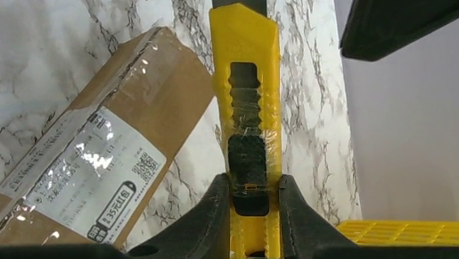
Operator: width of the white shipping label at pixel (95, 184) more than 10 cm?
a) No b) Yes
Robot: a
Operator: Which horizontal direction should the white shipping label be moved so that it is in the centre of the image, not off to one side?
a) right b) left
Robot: a
